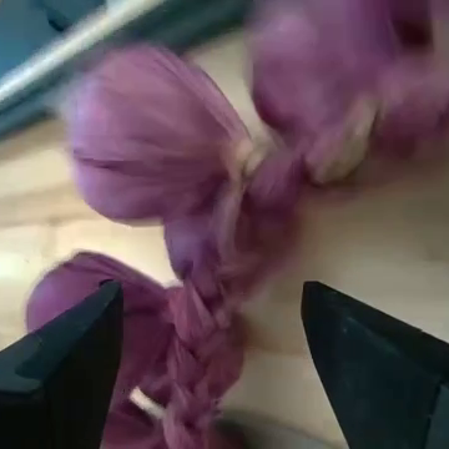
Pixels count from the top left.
> Report the horizontal and vertical correction that brings the gripper in line with the purple lumps at (146, 137). I need it in cm.
2.0 cm left; 4.0 cm up
> how far till the fingertips are even with the purple lumps at (146, 137)
I need it in cm.
1.8 cm
